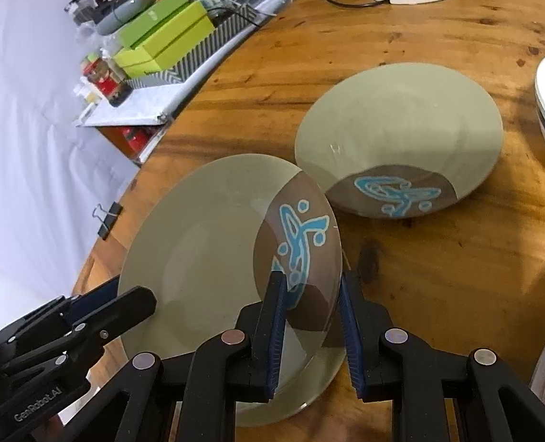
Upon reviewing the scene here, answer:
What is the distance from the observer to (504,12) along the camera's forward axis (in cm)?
20.5

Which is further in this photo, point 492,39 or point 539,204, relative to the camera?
point 492,39

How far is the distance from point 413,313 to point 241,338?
0.339 feet

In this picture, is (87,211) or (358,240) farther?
(87,211)

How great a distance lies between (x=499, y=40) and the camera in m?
0.19

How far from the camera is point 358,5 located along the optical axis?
326 millimetres

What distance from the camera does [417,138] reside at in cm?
17.8

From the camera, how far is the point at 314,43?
0.33m

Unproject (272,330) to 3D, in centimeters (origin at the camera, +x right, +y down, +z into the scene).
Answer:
(0.0, 3.3, 8.5)

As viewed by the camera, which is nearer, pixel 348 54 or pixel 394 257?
pixel 394 257

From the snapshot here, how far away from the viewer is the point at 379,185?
0.554 ft

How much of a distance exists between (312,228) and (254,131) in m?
0.18

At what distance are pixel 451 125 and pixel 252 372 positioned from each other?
19.1 centimetres

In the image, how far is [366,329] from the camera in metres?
0.08

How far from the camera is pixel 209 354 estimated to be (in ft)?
0.24

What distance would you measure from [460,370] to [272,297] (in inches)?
2.63

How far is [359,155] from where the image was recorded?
0.634 feet

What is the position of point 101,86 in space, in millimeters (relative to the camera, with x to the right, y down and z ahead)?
(-431, -316, 577)

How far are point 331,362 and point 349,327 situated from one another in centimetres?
3.4

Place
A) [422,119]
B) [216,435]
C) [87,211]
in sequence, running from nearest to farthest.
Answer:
[216,435] → [422,119] → [87,211]

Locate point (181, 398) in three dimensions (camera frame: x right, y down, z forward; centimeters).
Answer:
(-2.7, 5.0, 6.9)

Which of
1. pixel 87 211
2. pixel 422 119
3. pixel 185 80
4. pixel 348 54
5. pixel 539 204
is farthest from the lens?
pixel 87 211

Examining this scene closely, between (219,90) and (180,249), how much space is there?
270mm
